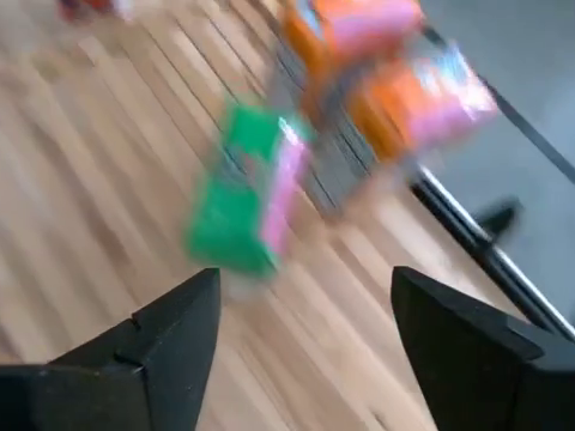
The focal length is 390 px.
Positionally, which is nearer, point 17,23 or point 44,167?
point 44,167

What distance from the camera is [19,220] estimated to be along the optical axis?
40.9 cm

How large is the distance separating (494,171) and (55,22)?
158.6 centimetres

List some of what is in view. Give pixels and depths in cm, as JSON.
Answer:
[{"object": "green box", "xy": [243, 204], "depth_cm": 16.4}]

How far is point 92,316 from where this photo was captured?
393mm

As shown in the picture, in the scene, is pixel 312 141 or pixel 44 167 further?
pixel 44 167

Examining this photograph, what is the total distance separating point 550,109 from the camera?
1787 mm

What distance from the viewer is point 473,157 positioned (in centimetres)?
160.6

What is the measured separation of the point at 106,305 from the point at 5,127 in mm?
246

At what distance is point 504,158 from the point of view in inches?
64.41

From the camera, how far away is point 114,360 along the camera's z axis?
0.06 metres

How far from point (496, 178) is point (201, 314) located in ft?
5.71

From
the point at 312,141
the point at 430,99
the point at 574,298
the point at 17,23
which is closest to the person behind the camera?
the point at 430,99

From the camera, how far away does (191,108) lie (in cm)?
49.9

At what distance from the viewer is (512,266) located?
1.641 feet

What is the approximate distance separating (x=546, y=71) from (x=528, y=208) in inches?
30.13

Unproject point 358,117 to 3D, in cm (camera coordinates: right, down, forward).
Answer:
(3.5, -4.9, 19.6)

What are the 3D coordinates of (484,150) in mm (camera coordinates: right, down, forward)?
(809, -268, 1630)
